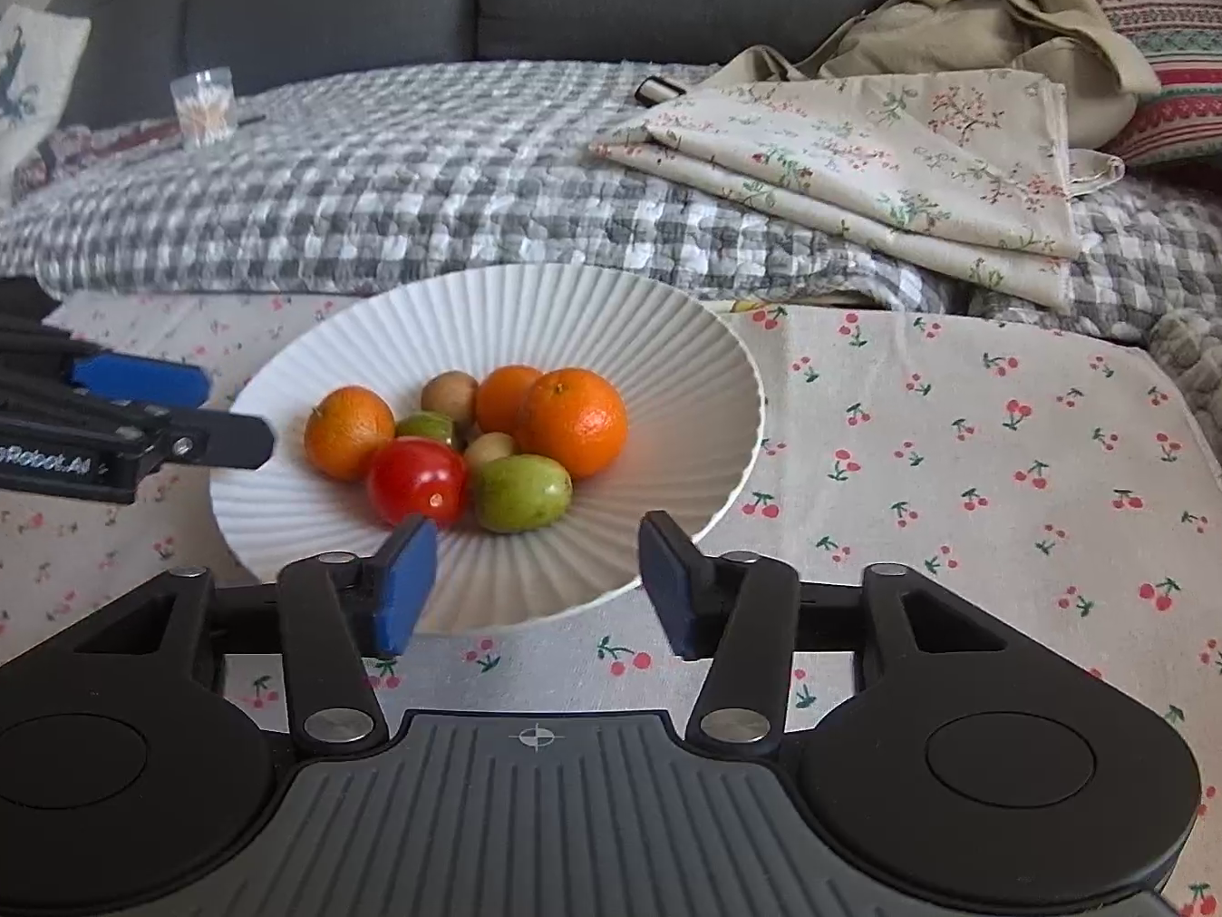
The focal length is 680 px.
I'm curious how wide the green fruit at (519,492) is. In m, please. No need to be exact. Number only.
0.03

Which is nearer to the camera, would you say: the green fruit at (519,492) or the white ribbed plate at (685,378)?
green fruit

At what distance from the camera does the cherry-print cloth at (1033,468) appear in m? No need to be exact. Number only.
0.22

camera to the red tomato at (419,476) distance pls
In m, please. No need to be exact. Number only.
0.23

